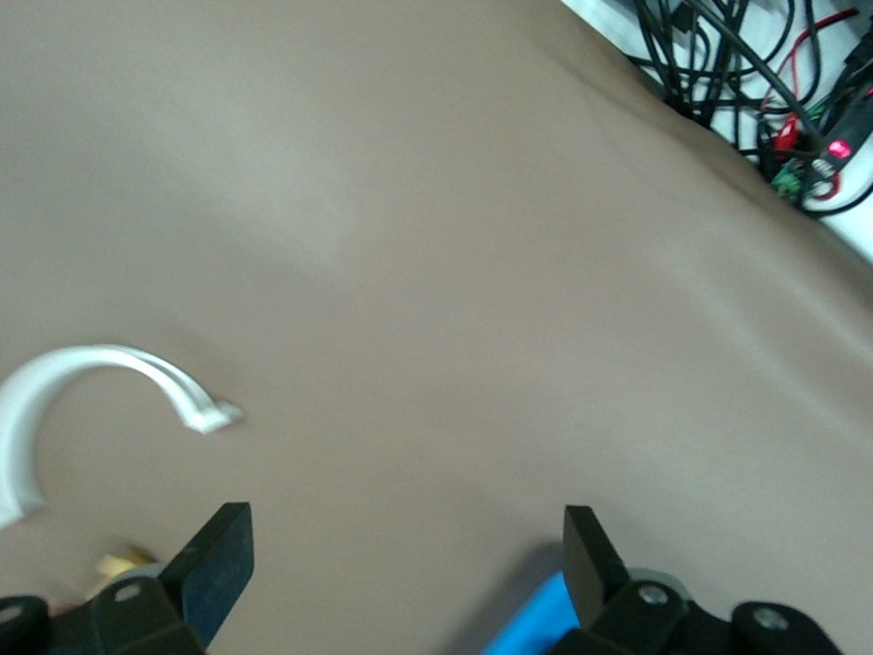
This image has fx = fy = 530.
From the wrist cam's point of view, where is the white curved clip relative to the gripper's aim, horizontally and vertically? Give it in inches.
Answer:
Approximately 11.8in to the left and 0.0in up.
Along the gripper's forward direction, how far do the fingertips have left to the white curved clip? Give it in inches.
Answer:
9.1in from the fingertips.
